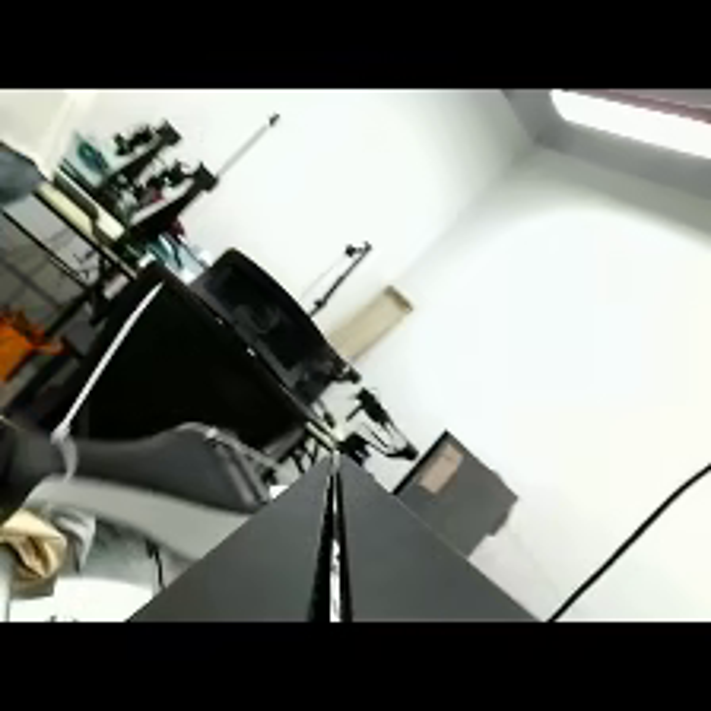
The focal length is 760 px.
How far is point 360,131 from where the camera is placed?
4.810m

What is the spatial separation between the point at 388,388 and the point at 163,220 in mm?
2550

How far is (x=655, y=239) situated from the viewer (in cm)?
415.6

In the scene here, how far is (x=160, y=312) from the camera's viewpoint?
5.562 feet

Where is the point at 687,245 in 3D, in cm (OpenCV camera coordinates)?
(186.8, -63.9, 399.8)

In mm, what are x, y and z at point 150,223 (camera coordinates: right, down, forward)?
(-604, -482, 2551)

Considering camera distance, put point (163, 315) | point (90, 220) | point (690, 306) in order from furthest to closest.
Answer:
point (690, 306)
point (90, 220)
point (163, 315)

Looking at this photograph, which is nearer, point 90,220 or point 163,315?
point 163,315

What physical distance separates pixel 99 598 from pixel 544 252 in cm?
412.0

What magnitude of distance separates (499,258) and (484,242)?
0.239 m

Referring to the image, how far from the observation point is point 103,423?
178.0 cm

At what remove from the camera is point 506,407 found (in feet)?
13.601

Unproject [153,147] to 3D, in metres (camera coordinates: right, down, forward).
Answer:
(-0.731, -0.909, 3.143)

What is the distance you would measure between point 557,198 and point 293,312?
363.0 centimetres

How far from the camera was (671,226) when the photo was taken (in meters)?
4.139

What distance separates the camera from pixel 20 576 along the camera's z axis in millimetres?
916

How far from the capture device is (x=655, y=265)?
4.056 m

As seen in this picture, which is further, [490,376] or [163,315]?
[490,376]

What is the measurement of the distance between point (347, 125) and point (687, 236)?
2091 mm

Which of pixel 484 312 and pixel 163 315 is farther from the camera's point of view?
pixel 484 312

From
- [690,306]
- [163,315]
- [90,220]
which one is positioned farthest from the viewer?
[690,306]

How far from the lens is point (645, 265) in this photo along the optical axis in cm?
409.8

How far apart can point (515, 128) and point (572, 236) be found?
1.111 m
